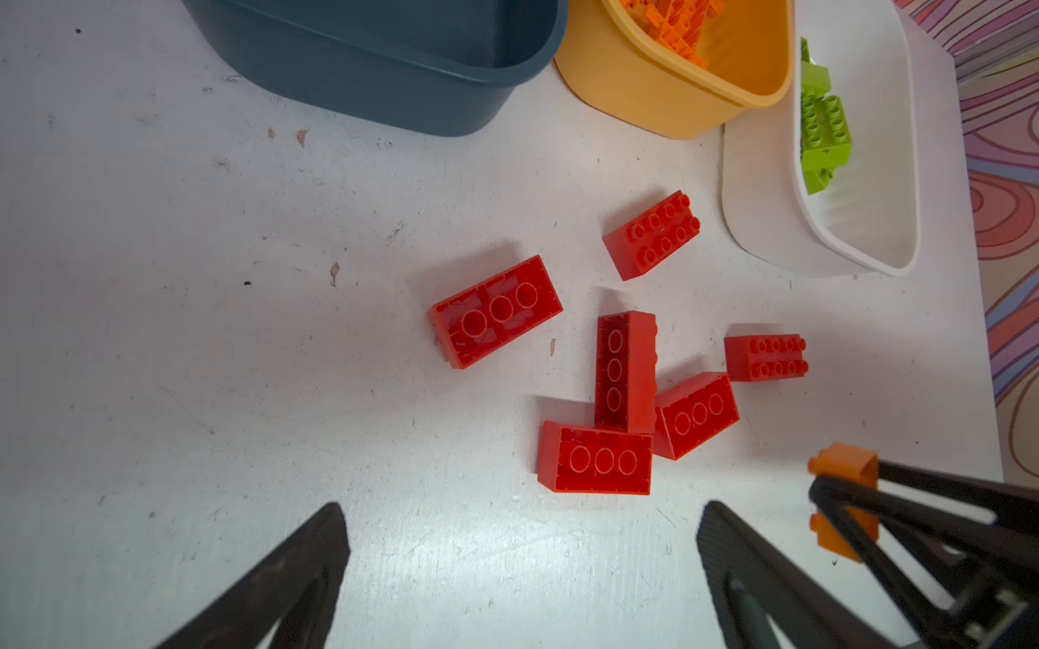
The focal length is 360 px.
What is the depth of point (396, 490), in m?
0.177
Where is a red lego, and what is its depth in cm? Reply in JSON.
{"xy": [481, 318], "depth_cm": 18.1}
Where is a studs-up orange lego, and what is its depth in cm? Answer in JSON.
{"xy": [849, 463], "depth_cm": 19.6}
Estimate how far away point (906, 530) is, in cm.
18.9
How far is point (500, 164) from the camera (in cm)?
21.8
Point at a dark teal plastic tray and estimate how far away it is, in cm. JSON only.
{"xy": [423, 66], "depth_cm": 13.5}
